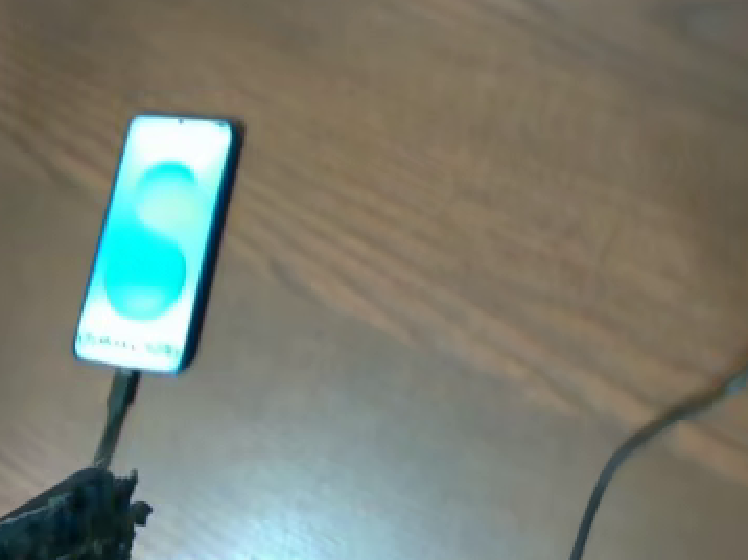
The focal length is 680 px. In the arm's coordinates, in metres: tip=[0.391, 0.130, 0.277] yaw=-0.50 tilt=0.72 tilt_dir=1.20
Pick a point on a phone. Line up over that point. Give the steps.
Phone: at (149, 281)
Going straight down, the gripper lands at: (499, 467)
Offset right in the image ~ -0.206 m
Offset up in the image ~ 0.106 m
Image right, in the arm's axes = (cos(yaw), sin(yaw)) = (cos(-0.50), sin(-0.50)) = (0.878, -0.479)
Image up, in the arm's axes = (-sin(yaw), cos(yaw)) = (0.479, 0.878)
Move = offset right * image right + offset up * image up = -0.206 * (0.878, -0.479) + 0.106 * (0.479, 0.878) = (-0.130, 0.192) m
New position = tip + move = (0.391, 0.130) + (-0.130, 0.192) = (0.261, 0.322) m
Distance to move = sqrt((-0.130)**2 + 0.192**2) = 0.232 m
Lined up already (within 0.02 m)? 0.232 >= 0.02, so no
